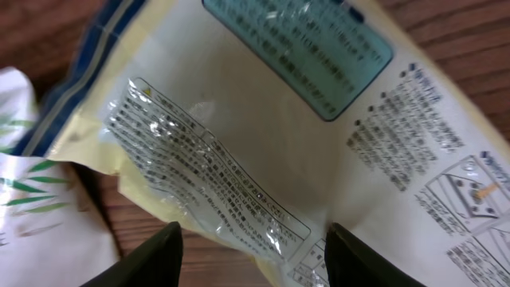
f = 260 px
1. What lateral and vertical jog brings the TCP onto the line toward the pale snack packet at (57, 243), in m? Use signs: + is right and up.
(-0.094, -0.025)
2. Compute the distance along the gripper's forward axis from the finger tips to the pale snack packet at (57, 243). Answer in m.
0.020
